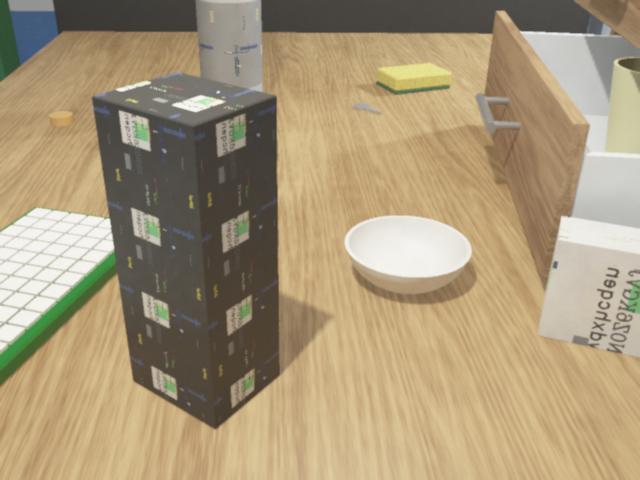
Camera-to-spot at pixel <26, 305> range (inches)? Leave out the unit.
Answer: 20.3
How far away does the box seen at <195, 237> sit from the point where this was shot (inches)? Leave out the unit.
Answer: 14.2
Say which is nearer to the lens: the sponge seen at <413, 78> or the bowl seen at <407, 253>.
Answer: bowl
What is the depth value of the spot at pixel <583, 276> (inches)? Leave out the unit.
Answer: 19.1
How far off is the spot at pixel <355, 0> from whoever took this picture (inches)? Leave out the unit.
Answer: 56.5
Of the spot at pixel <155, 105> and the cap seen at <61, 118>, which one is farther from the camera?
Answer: cap seen at <61, 118>
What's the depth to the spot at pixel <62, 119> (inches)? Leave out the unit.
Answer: 35.7
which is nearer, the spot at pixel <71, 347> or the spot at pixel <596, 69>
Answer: spot at pixel <71, 347>
